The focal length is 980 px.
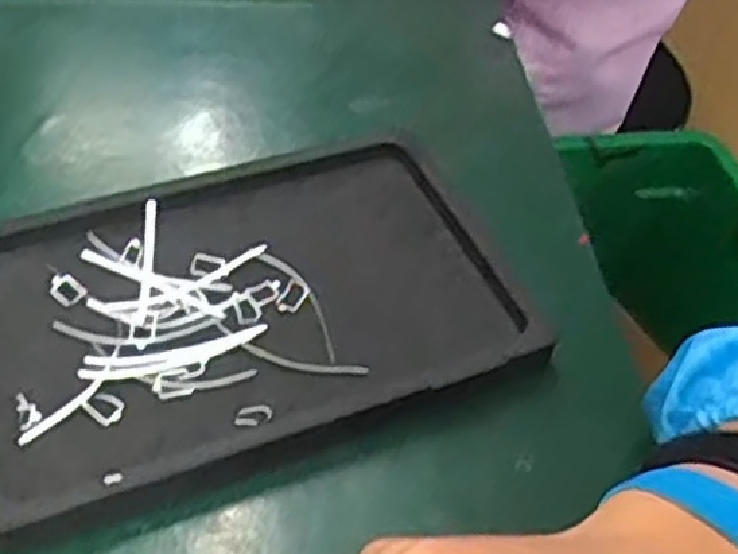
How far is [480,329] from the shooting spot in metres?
0.43

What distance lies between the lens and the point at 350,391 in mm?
405

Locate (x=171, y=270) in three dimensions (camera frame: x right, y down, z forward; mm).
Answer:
(-90, -3, 441)

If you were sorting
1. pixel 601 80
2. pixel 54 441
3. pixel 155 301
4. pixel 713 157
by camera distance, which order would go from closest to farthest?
pixel 54 441
pixel 155 301
pixel 713 157
pixel 601 80

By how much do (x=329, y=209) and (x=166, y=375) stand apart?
0.397 feet

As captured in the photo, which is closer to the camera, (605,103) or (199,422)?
(199,422)

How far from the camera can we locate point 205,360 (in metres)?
0.41

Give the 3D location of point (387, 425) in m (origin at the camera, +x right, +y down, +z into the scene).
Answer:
(0.007, 0.062, 0.406)

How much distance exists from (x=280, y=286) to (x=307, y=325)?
0.02 m

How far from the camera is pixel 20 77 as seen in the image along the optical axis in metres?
0.56

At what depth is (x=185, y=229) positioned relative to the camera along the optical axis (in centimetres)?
45.6

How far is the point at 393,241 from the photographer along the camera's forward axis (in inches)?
18.48

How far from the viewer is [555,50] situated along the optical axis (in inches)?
32.50

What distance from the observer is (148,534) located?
14.55 inches

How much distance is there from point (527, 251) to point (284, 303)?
0.459 feet

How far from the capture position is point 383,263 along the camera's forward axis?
0.46 meters

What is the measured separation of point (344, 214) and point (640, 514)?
0.773 ft

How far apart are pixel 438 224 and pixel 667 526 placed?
22.9 centimetres

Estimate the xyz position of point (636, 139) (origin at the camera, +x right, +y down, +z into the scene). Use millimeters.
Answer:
(204, -105, 753)

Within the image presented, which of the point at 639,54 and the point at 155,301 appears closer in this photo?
the point at 155,301

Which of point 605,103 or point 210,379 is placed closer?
point 210,379

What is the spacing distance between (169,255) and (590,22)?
1.745 feet

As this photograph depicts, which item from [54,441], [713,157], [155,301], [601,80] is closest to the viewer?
[54,441]
